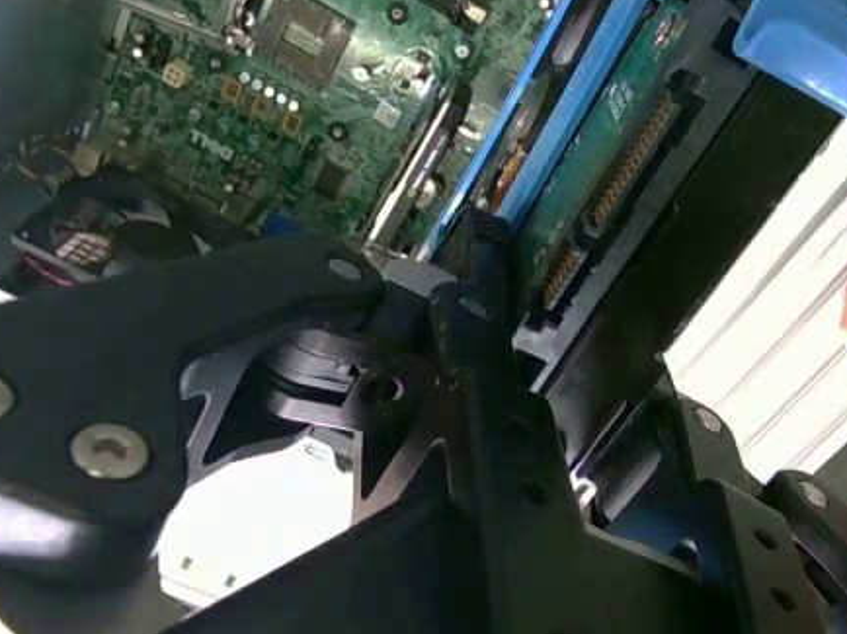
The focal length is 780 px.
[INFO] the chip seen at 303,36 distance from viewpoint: 41 centimetres
